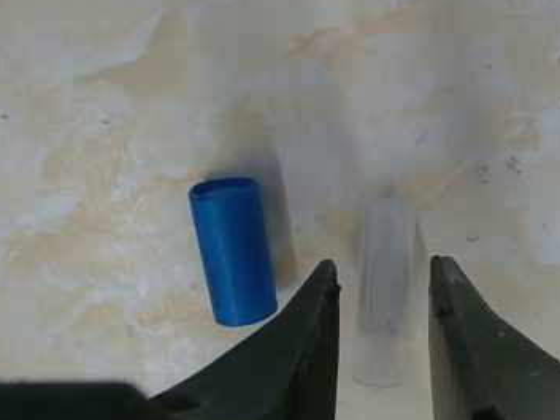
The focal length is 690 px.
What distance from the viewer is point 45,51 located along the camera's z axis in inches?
6.30

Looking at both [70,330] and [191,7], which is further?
[70,330]

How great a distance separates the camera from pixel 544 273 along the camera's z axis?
0.155 m

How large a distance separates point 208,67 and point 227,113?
0.011 m

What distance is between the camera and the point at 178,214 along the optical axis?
0.166m

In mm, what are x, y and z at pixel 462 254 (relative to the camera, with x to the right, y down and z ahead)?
(43, 10, 157)

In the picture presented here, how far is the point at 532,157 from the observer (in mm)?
148

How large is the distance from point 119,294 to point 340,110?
0.071 m

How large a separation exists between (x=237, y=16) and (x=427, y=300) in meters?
0.079

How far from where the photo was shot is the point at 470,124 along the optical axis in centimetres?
14.8

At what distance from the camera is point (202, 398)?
7.9 cm

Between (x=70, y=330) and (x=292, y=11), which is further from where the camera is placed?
(x=70, y=330)

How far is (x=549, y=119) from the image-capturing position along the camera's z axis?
14.5 centimetres

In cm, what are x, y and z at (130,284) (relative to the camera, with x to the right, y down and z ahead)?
(-3.5, 1.8, 17.4)

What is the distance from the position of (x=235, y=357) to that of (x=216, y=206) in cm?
5.9

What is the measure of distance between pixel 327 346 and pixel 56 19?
0.094m

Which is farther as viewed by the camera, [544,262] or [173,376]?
[173,376]

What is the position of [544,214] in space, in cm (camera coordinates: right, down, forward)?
(6.1, 0.1, 15.1)

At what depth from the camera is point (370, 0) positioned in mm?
144

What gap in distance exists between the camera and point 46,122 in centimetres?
16.5

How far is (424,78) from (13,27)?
91 mm
